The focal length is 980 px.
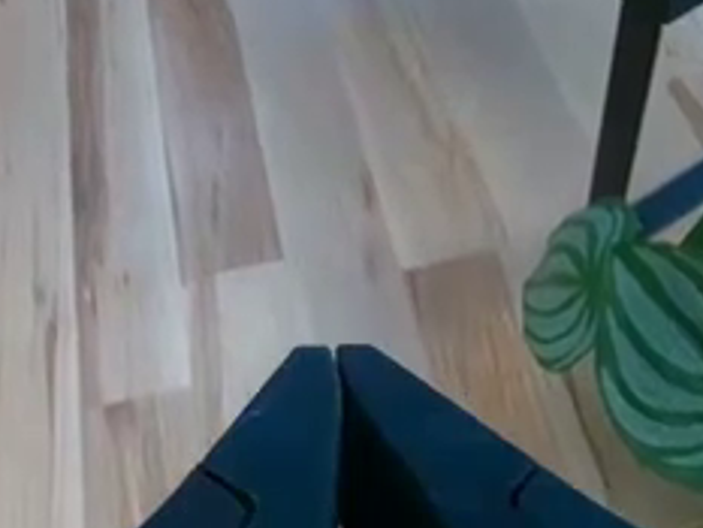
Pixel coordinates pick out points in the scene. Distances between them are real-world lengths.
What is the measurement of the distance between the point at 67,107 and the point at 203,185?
9.2 cm

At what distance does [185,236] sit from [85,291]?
0.048m

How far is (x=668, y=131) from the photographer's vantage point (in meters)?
0.426

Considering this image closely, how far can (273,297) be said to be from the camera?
0.393 m

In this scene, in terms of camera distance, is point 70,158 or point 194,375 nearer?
point 194,375

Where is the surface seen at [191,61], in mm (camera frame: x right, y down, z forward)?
(-80, -101, 478)

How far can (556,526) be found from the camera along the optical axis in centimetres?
6.8

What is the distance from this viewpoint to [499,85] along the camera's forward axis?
0.450 m

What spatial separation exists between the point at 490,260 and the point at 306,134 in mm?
106

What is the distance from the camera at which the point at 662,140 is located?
42.3cm

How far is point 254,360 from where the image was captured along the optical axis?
0.376m

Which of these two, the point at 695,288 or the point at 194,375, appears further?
the point at 194,375

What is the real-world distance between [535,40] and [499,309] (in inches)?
5.93

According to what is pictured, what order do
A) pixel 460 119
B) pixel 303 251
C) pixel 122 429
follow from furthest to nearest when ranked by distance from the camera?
pixel 460 119
pixel 303 251
pixel 122 429

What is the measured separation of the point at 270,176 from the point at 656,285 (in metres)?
0.196

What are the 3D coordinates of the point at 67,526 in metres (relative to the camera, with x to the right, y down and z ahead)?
(-0.101, 0.092, 0.343)

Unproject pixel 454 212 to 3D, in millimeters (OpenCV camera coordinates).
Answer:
(41, -22, 410)

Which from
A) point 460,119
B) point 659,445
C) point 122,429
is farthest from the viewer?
point 460,119

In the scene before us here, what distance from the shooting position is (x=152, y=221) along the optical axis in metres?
0.421

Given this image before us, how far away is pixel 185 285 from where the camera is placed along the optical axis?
1.313 ft

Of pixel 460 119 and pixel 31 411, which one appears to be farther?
pixel 460 119

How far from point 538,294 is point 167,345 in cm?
14.5

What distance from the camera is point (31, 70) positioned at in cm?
48.6
